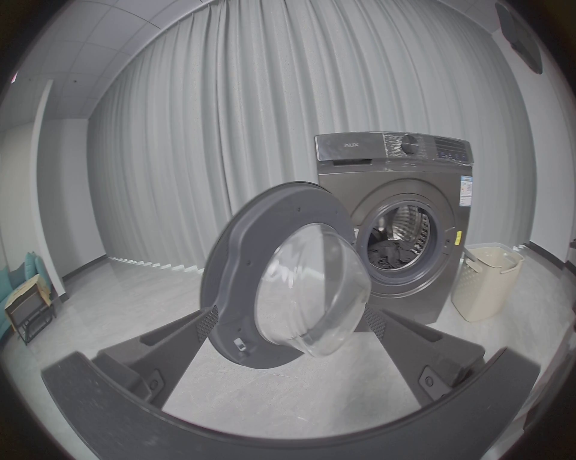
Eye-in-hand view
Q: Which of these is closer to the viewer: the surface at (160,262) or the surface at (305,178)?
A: the surface at (305,178)
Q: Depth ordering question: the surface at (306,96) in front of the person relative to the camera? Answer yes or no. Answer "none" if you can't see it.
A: none
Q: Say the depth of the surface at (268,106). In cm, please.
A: 85cm
